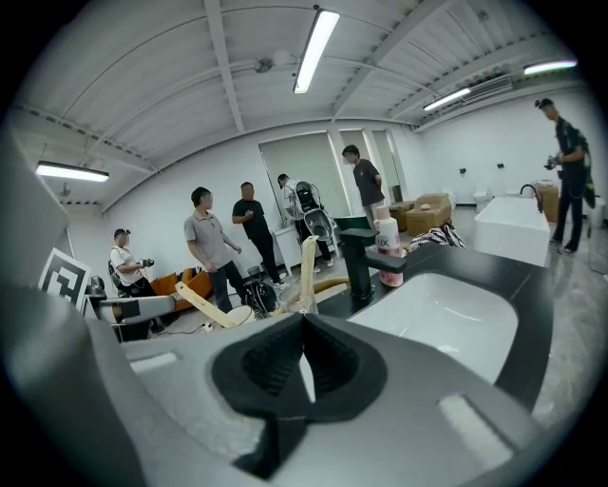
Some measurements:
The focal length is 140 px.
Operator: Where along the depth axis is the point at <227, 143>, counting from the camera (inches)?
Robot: roughly 87.8 in
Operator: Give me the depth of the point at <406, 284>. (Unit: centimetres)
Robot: roughly 34.8 cm
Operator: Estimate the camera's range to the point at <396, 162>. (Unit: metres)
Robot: roughly 3.321 m
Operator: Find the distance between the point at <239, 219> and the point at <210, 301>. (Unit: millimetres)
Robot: roughly 1721 mm
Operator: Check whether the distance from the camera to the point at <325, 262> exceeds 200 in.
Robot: no
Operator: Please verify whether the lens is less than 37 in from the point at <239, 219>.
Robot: no
